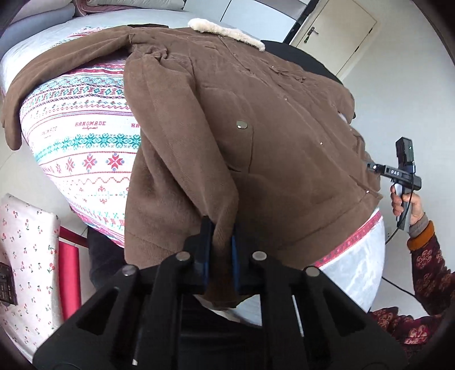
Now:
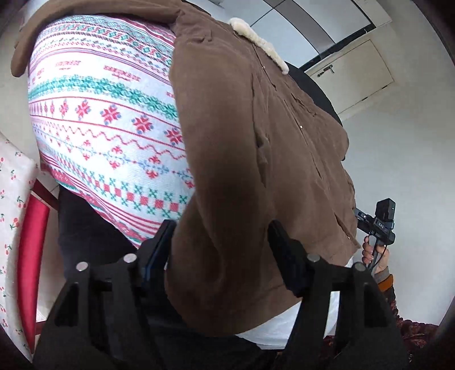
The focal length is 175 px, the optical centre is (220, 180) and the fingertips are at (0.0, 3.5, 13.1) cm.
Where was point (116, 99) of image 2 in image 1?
[90, 148]
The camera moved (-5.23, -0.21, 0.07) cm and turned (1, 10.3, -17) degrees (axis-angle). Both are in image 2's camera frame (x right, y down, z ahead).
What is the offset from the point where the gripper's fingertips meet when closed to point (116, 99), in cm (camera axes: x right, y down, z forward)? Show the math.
Same point in image 1: (90, 148)
Lens distortion: too large to triangulate
Depth ≈ 11.1 cm
Right of the camera ≈ -8.3 cm
Down from the camera ≈ -6.5 cm
Offset = (right, down, depth) - fingertips = (-8.3, -6.5, 11.1) - (0.0, 3.5, 13.1) = (-8.3, -10.0, -2.0) cm
Is that point where the fingertips would close? no
